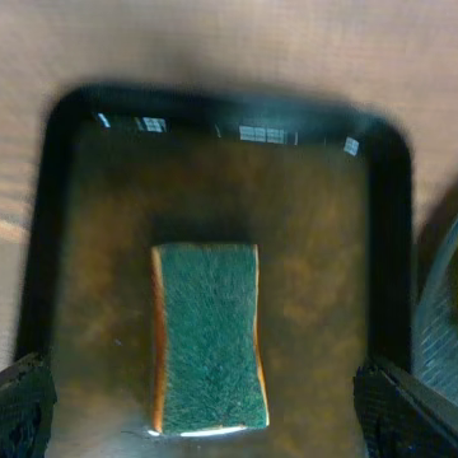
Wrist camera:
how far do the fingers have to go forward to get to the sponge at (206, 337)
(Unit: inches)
roughly 3.3 inches

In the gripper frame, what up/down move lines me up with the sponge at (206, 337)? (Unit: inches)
2.4 inches down

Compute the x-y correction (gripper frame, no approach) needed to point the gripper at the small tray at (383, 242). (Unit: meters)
0.098 meters right, then 0.034 meters down

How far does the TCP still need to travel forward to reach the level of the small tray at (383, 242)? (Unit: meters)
roughly 0.130 meters

